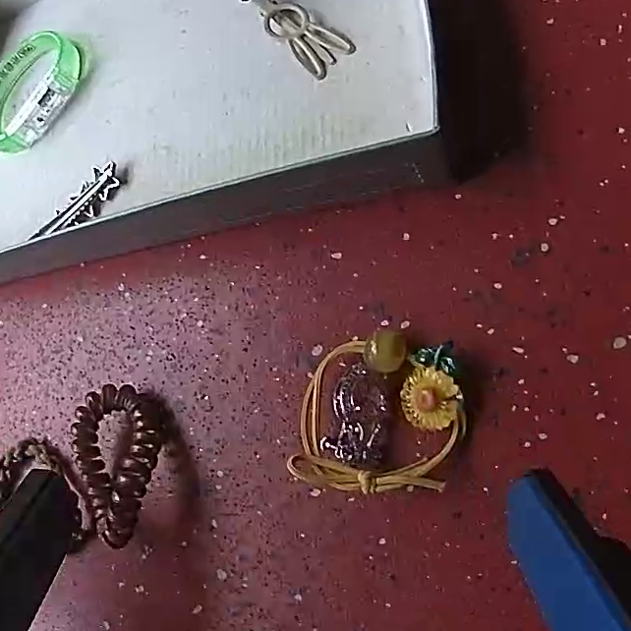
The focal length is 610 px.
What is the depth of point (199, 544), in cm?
20.5
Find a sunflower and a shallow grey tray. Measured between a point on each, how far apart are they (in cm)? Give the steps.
Sunflower: pixel (430, 396), depth: about 17.3 cm
Shallow grey tray: pixel (223, 134), depth: about 24.1 cm
Gap across the image: about 12.0 cm
Depth gap = 24.1 - 17.3 = 6.8 cm
Distance = sqrt(gap across the image^2 + depth gap^2) = sqrt(12.0^2 + 6.8^2) = 13.8 cm
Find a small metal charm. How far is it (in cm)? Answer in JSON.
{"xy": [103, 183], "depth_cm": 25.7}
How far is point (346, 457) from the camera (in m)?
0.18
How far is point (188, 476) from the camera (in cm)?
21.4
